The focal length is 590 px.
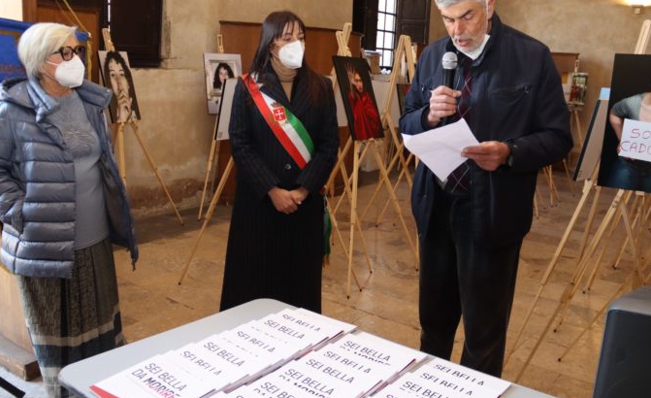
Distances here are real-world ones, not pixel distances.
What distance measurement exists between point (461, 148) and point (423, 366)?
859 mm

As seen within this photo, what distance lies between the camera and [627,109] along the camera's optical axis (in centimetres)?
245

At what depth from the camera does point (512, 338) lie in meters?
3.48

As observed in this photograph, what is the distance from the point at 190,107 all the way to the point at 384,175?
8.99 feet

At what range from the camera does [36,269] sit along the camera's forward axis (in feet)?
7.34

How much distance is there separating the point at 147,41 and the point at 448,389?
18.3ft

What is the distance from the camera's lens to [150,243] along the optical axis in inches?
199

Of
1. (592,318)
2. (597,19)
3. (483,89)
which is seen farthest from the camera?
(597,19)

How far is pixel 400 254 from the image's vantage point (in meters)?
5.10

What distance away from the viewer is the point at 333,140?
8.96 feet

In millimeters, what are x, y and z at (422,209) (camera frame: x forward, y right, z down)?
(2047, 338, 36)

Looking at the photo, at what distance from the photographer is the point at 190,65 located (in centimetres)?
617

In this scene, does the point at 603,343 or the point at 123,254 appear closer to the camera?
the point at 603,343

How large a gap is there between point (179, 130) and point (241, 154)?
3709 mm

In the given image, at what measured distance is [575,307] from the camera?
4052 mm

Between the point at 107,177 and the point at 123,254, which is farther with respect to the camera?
the point at 123,254

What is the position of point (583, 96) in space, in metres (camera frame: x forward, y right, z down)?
(10.00, 4.38, -1.74)

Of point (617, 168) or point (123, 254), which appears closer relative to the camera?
point (617, 168)

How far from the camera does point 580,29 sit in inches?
414

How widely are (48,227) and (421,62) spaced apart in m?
1.52

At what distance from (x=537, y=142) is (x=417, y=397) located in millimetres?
1067

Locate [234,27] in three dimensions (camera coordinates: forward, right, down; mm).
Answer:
(6237, -969, -1818)

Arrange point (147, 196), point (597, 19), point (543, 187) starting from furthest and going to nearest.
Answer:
point (597, 19), point (543, 187), point (147, 196)
